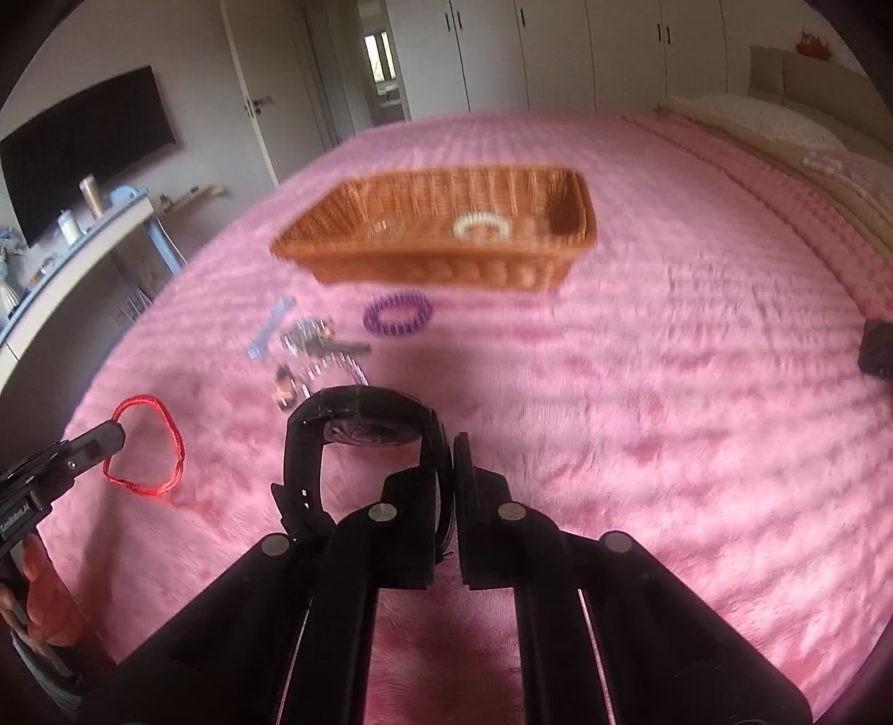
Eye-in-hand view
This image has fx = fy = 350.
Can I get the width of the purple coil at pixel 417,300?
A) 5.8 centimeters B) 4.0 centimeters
A)
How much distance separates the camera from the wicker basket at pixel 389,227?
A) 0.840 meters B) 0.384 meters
B)
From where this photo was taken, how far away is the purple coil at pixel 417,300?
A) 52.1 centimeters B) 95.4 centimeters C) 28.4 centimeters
C)
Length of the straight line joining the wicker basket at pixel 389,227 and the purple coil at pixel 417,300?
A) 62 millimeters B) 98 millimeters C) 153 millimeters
C)
